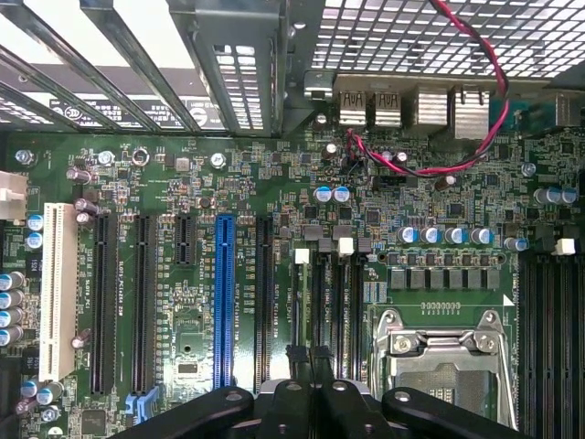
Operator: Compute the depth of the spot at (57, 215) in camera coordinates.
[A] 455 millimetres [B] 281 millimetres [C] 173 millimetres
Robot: C
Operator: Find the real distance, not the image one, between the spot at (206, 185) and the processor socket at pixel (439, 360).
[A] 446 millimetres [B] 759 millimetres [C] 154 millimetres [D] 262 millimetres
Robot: C
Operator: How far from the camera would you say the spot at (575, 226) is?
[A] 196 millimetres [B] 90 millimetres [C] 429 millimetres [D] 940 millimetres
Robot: A
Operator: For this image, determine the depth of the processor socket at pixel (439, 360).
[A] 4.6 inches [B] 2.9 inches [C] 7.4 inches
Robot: C
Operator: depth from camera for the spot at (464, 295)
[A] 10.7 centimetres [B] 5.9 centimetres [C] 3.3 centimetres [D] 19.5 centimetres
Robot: D
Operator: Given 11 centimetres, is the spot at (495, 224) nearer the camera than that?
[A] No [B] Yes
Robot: A
